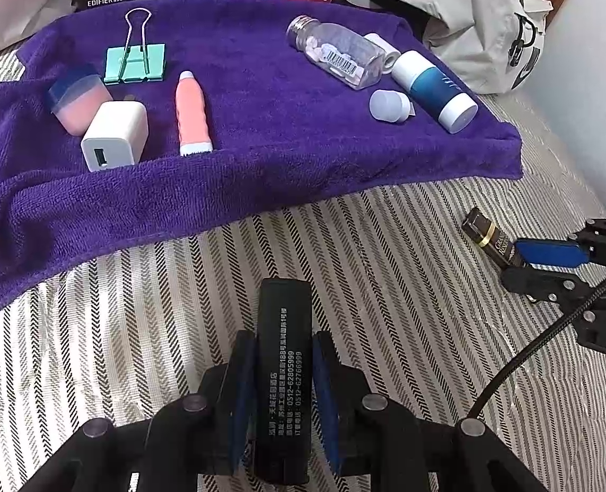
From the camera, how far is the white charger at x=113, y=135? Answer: 4.7 inches
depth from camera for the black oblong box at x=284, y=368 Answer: 4.3 inches
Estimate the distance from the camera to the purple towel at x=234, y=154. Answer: 4.8 inches
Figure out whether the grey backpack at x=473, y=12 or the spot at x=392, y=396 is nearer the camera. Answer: the spot at x=392, y=396
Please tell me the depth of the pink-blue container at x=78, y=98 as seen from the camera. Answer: 5.1 inches
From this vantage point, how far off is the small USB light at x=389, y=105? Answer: 8.0 inches
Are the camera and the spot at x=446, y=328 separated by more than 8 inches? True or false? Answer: false
